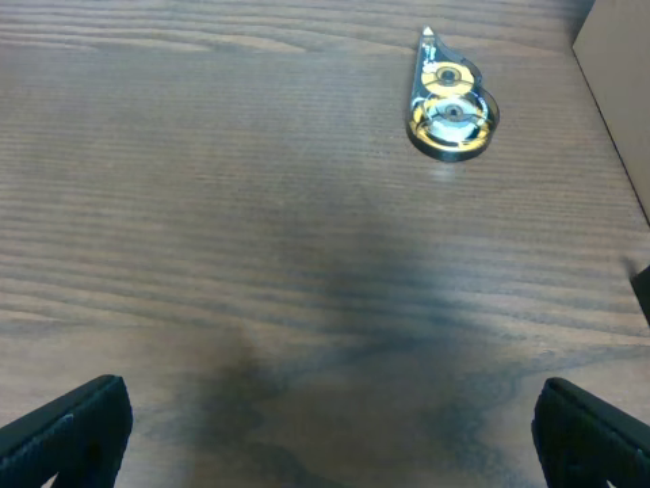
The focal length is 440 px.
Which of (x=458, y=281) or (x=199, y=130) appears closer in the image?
(x=458, y=281)

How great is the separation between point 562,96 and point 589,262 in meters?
0.107

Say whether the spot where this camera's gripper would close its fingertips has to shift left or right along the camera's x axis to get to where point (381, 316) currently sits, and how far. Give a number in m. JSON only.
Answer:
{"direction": "right", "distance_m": 0.024}

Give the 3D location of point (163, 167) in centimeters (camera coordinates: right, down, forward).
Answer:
(-8.5, -4.0, 23.3)

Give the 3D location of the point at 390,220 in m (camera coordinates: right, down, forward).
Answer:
(0.032, -0.011, 0.213)

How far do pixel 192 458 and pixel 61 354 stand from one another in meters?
0.073

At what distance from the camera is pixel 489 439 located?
165 millimetres

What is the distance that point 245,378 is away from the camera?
0.585 ft

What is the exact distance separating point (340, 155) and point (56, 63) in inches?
7.66

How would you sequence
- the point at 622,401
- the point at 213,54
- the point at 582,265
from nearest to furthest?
the point at 622,401 < the point at 582,265 < the point at 213,54

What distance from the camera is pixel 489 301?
19.1 centimetres

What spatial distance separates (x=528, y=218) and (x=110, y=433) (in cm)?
19.4

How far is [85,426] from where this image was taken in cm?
8.0

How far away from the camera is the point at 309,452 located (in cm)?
16.4

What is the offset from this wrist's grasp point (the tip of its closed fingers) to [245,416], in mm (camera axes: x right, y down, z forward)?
(-31, 33, 76)

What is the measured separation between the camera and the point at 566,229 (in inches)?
8.17

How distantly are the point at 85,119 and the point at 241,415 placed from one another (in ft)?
0.623

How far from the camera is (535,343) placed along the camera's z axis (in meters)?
0.181

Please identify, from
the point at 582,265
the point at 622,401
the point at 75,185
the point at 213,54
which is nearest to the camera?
the point at 622,401

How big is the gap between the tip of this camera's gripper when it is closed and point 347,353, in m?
0.088

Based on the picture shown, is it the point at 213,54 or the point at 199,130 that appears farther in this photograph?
the point at 213,54

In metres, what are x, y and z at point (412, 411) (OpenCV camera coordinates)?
(0.034, 0.065, 0.170)

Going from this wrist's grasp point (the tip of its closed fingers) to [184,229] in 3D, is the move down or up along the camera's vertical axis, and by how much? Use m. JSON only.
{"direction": "up", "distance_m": 0.041}

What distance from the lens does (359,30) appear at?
0.930ft

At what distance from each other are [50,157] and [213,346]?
0.477ft

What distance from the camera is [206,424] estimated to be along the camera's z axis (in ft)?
0.558

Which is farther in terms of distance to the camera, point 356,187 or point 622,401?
point 356,187
